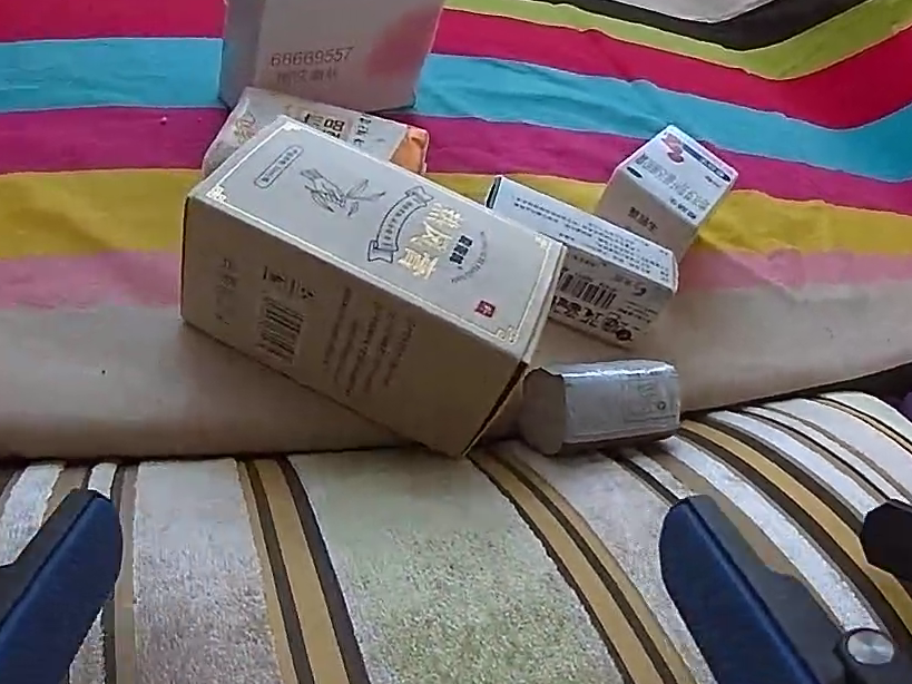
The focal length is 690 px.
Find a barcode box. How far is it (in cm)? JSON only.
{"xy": [607, 261], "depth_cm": 22.3}
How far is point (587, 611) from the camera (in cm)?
13.7
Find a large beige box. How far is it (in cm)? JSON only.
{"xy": [368, 289], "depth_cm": 16.6}
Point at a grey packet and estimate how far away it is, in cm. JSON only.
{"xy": [601, 406], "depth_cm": 19.2}
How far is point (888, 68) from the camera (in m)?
0.49
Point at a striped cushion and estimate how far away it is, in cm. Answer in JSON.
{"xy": [401, 645], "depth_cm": 12.4}
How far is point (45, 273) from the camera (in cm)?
20.3
